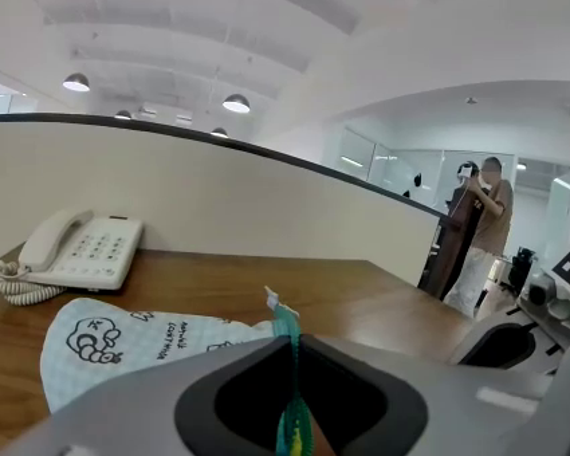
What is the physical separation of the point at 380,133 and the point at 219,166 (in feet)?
15.052

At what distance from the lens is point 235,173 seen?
454 mm

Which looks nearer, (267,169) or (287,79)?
(267,169)

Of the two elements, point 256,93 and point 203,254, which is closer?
point 203,254

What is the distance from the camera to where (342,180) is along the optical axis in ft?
1.928

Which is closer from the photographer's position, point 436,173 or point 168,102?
point 436,173

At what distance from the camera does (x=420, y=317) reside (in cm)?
35.8

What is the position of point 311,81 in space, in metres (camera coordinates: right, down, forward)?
(0.492, -2.898, 3.495)

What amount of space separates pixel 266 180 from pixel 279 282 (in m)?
0.245

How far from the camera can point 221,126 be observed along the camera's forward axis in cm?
500.1

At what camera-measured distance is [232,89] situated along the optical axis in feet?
13.764

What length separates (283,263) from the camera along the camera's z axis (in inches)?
20.48

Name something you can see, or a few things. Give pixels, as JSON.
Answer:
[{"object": "person", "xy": [480, 213]}, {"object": "pouch", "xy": [126, 339]}]

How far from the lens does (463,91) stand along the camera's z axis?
1388 millimetres

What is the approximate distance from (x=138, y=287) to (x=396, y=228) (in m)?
0.840

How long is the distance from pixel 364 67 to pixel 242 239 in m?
3.251

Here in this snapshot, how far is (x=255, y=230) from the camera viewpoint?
0.508 m

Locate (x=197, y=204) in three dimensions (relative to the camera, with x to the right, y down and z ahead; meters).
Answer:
(-0.194, -0.053, 0.436)
